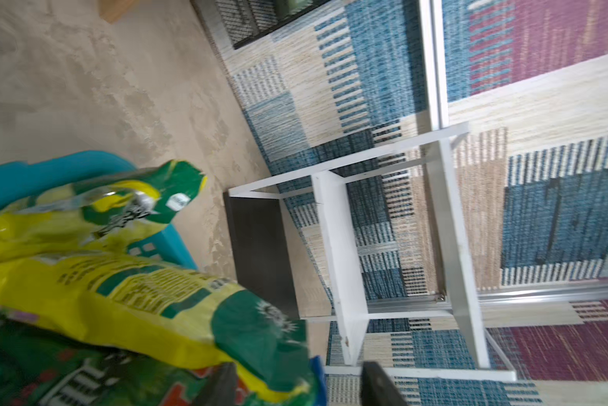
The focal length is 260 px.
[request] In this image, is the bag at (x=92, y=404) less than 20 centimeters from the tips of the fingers? Return a boolean.
[reply] true
